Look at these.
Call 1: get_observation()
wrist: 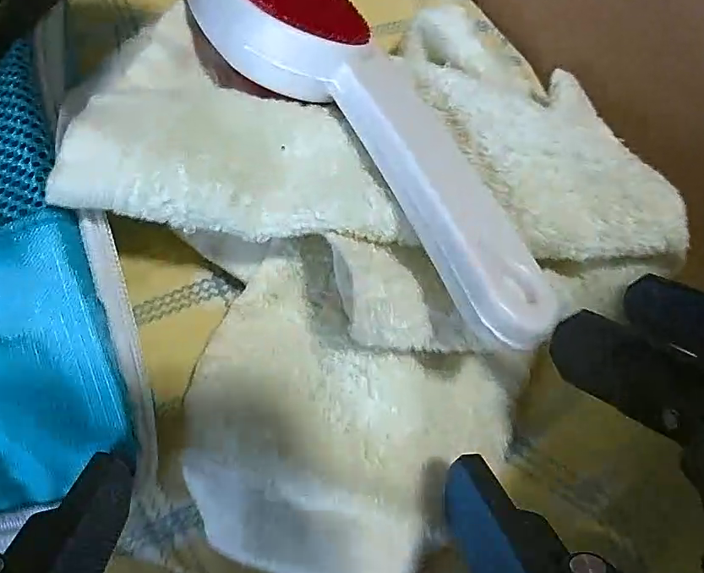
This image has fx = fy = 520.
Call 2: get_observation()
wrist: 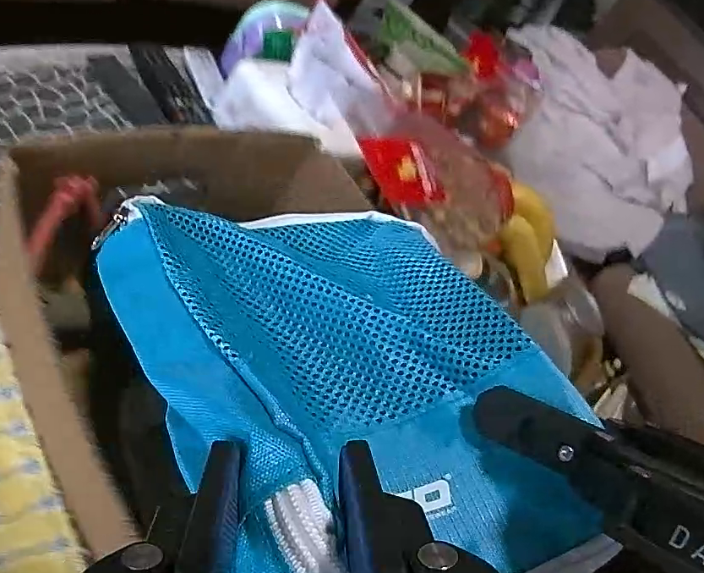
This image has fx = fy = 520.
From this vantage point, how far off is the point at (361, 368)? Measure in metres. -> 0.17 metres
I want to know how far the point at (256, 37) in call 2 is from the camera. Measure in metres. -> 0.63 metres
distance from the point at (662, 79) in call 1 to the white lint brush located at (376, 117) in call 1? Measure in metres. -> 0.15 metres
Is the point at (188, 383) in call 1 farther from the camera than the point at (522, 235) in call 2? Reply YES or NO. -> NO
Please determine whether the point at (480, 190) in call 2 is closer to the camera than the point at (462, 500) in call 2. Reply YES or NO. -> NO
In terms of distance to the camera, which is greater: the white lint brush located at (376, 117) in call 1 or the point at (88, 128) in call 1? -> The white lint brush located at (376, 117) in call 1
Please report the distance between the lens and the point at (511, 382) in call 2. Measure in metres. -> 0.18 metres
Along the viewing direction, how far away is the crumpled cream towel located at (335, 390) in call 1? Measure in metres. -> 0.13 metres
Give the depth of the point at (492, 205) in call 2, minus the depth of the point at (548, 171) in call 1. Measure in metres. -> 0.39 metres
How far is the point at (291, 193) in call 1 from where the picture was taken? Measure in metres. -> 0.13 metres
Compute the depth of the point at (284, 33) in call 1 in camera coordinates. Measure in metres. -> 0.14 metres
